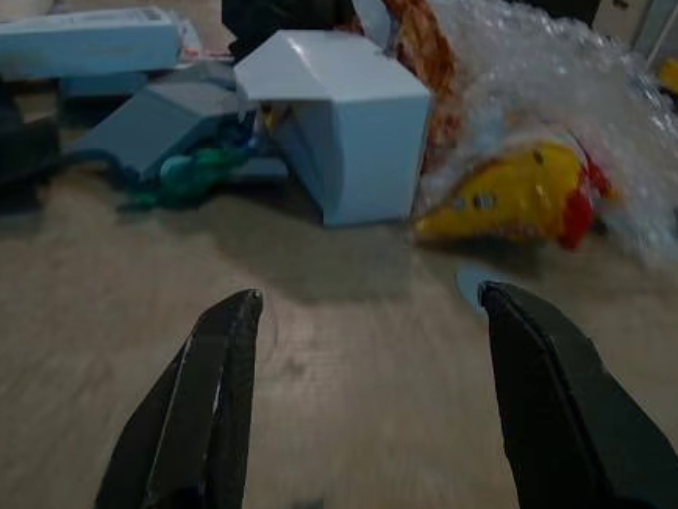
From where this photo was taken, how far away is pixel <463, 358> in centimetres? 23.8 cm
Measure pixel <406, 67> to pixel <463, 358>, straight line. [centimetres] 15.2 cm
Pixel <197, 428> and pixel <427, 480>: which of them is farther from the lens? Pixel <427, 480>
